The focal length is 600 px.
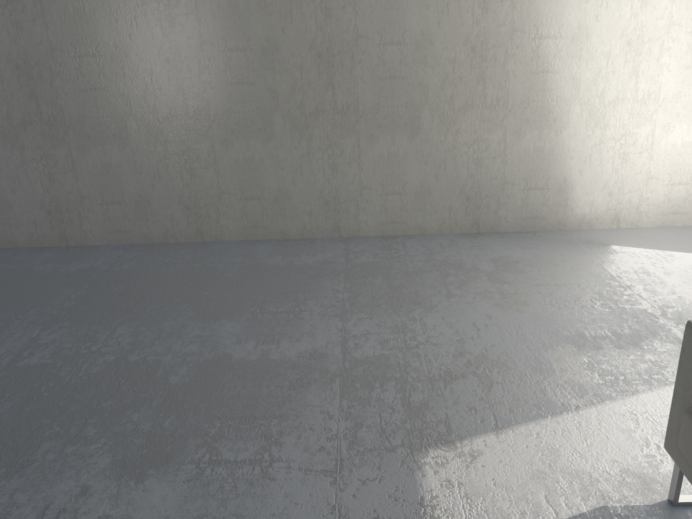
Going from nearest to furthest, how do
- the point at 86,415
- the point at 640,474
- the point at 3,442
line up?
1. the point at 640,474
2. the point at 3,442
3. the point at 86,415

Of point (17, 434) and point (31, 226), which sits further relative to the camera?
point (31, 226)

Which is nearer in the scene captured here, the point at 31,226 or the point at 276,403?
the point at 276,403

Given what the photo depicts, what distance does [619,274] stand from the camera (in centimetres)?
351

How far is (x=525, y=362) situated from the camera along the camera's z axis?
8.64ft

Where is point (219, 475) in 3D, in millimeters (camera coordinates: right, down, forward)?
(-426, 731, 2028)

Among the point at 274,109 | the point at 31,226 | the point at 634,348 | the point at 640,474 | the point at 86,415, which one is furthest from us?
the point at 31,226

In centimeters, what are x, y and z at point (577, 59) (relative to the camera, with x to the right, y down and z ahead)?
(151, -130, 390)

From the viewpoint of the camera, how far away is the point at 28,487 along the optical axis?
2008 millimetres

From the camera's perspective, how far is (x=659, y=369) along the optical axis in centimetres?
254

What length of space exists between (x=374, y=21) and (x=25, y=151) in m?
2.55

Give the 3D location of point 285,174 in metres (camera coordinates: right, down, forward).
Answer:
(-0.42, -0.60, 4.19)

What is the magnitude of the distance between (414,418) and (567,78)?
272 cm

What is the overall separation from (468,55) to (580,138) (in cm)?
96

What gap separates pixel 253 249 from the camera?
4.18 meters

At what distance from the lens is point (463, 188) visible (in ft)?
13.8

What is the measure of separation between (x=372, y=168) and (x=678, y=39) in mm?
2130

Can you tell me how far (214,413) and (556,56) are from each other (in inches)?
122

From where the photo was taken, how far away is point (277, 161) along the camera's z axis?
416 cm

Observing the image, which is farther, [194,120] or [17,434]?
[194,120]

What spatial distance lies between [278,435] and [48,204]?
299 centimetres

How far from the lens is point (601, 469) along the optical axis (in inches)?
78.2

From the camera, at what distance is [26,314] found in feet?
10.8
